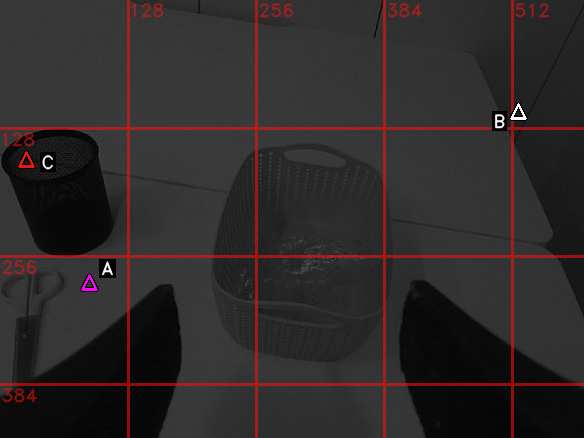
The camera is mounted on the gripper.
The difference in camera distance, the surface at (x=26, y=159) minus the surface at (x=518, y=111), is -58.6 cm.
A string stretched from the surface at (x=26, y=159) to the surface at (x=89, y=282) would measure 13.8 cm.
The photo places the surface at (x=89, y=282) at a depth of 44.6 cm.
